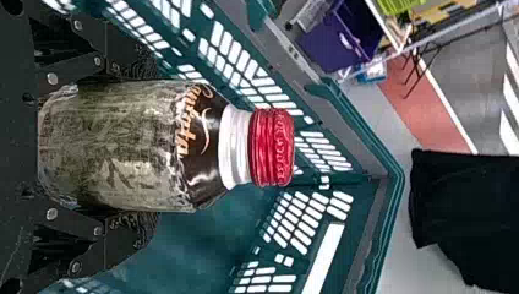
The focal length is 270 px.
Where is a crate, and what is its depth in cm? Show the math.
Location: (339, 45)
Edge pixels: (324, 17), (369, 61)
Apparent span = √((369 − 324)² + (61 − 17)²) = 63 px
True span ≈ 35.6 cm
Depth = focal length × true span ÷ apparent span = 270 × 35.6 ÷ 63 = 152.6 cm
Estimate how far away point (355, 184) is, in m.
0.380
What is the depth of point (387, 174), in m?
0.337
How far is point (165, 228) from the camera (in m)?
0.409
